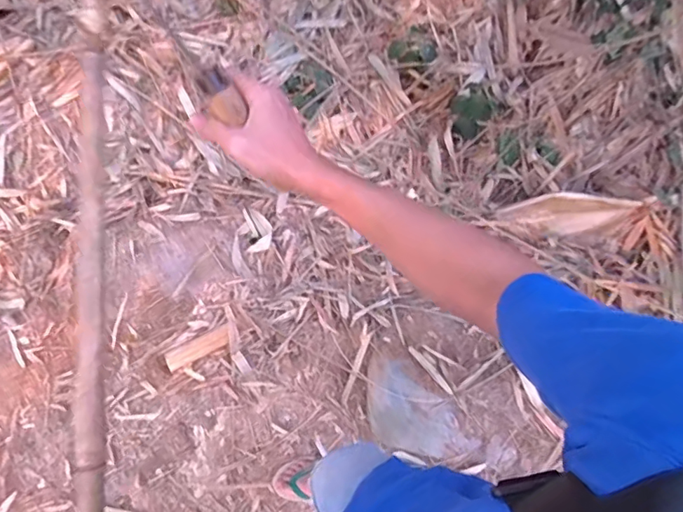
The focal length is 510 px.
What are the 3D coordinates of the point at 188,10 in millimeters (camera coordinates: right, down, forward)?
(-668, -1071, 2219)

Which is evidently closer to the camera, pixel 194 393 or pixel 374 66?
pixel 194 393

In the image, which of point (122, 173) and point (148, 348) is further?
point (122, 173)

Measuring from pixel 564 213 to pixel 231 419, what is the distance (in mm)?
1243

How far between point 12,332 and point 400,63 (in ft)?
5.841

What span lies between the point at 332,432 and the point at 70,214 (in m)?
1.351

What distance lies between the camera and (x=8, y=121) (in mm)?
2219

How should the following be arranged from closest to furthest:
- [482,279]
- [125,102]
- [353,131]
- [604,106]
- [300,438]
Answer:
[482,279] → [300,438] → [604,106] → [353,131] → [125,102]

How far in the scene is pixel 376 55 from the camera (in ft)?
6.435

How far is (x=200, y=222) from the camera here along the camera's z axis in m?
1.823

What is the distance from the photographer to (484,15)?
1842mm

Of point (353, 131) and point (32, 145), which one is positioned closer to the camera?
point (353, 131)

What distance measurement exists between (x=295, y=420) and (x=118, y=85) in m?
1.561

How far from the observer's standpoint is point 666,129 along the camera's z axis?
1.540 metres

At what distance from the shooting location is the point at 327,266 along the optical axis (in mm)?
1720

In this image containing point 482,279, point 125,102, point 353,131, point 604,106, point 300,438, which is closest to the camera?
point 482,279

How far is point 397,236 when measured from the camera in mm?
480

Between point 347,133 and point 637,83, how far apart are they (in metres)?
0.963

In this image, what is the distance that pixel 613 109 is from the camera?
164.9cm

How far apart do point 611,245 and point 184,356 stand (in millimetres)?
1406

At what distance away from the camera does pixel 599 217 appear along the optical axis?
5.267ft

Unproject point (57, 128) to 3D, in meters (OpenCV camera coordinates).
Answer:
(-1.204, -0.542, 2.155)

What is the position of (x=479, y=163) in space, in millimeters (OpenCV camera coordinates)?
(499, -335, 1834)
